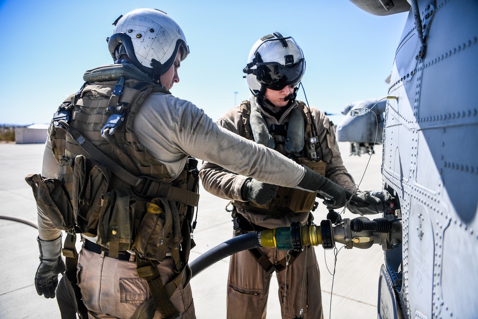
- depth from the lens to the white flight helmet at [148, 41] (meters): 1.63
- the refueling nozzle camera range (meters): 1.60
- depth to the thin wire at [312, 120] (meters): 2.06
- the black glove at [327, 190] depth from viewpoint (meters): 1.69
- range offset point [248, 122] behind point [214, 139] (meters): 0.53
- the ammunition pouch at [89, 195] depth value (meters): 1.46
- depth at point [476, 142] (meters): 1.04
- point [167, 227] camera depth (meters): 1.49
